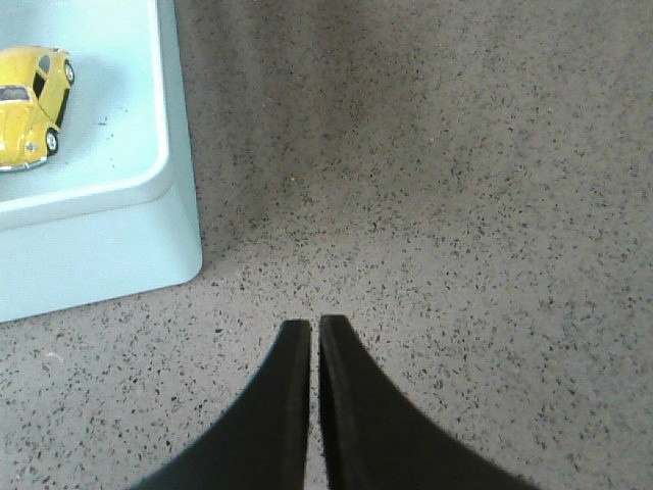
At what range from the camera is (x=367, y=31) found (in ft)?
1.338

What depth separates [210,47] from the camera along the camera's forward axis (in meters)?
0.404

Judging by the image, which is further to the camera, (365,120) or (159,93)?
(365,120)

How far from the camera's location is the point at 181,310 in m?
0.278

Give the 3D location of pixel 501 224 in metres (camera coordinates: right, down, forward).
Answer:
(0.105, 0.001, 0.303)

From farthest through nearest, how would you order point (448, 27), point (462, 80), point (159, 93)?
1. point (448, 27)
2. point (462, 80)
3. point (159, 93)

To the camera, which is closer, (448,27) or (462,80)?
(462,80)

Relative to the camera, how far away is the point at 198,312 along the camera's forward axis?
278 millimetres

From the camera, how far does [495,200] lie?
0.312 m

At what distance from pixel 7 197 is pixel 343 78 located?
0.800ft

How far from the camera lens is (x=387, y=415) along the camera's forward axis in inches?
2.91

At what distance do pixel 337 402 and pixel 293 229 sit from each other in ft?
0.750

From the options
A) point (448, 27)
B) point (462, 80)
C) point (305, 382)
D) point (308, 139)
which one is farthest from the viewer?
point (448, 27)

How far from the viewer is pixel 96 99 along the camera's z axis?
0.374 meters

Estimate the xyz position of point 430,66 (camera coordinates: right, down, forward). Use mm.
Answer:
(78, -118, 382)

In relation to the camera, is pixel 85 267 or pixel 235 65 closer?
pixel 85 267

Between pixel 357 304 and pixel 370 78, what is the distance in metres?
0.185

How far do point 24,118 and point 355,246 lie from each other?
22.4cm

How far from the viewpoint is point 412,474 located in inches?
2.41

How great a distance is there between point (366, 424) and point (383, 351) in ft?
0.643

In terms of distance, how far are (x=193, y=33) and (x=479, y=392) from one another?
346mm

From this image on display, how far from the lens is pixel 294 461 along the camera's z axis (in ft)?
0.216

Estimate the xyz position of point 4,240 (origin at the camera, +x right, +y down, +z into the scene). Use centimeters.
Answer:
(-13.4, 0.7, 20.9)
